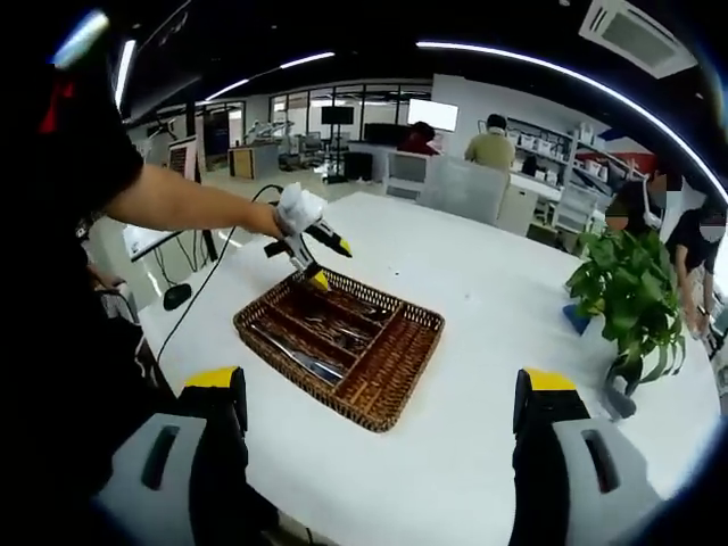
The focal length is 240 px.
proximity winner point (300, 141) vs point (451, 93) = point (451, 93)
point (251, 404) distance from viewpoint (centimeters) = 31
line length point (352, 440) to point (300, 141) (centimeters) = 674
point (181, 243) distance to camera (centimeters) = 231
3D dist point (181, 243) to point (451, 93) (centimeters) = 568
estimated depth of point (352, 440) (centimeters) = 29
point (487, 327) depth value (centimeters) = 50
